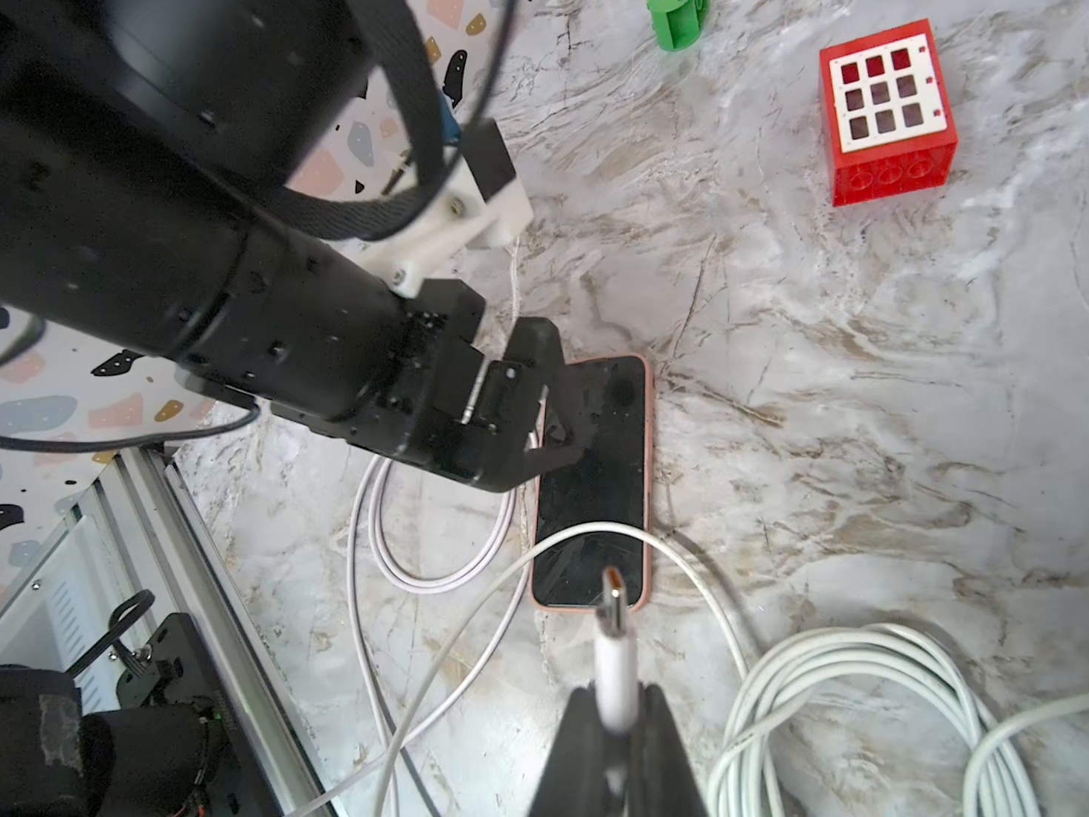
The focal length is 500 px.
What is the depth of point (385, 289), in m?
0.195
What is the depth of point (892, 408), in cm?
27.2
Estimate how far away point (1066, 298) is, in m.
0.262
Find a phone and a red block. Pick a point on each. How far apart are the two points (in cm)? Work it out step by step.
Phone: at (602, 487), depth ≈ 30.1 cm
Red block: at (890, 124), depth ≈ 29.2 cm
Gap across the image ≈ 26.1 cm
Depth gap = 30.1 - 29.2 = 0.9 cm
Straight-line distance = √(gap across the image² + depth gap²) = √(26.1² + 0.9²) = 26.1 cm
